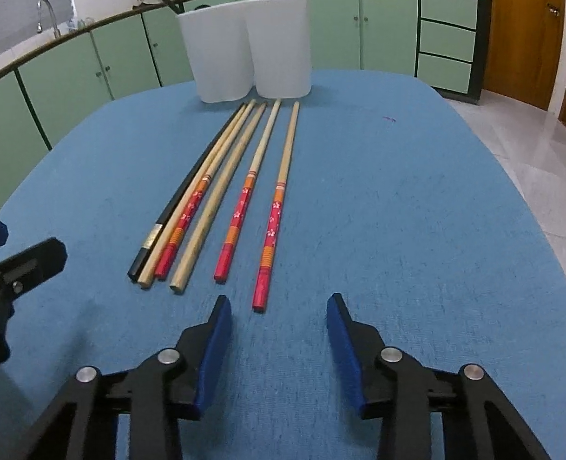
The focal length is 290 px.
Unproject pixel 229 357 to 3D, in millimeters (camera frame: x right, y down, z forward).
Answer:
(-23, 55, 114)

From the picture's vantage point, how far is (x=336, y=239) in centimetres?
15.4

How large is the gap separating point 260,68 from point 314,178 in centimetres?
17.4

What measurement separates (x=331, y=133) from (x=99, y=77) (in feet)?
5.23

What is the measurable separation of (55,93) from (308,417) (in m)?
1.60

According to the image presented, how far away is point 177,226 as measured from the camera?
0.17 m

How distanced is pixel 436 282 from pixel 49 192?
359 millimetres

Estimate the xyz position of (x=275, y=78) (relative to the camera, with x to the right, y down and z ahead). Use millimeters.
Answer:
(-8, -168, 286)

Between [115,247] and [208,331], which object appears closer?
[208,331]

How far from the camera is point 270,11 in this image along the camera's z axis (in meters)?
0.22

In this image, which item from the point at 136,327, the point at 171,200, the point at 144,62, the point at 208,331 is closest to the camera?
the point at 208,331

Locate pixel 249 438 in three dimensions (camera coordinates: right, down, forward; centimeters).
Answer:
(-1.3, 8.1, 8.8)

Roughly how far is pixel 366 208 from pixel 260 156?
3.60 inches

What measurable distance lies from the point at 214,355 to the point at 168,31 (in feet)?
7.22

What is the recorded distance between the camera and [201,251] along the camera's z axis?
0.516ft

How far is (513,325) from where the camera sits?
103 millimetres

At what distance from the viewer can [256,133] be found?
0.25 metres

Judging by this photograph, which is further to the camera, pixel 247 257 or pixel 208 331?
pixel 247 257

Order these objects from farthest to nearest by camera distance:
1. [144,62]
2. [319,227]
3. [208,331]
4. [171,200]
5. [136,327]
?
1. [144,62]
2. [171,200]
3. [319,227]
4. [136,327]
5. [208,331]

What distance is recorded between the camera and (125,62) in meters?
1.30

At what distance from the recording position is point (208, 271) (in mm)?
147

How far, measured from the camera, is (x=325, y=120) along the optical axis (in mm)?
255
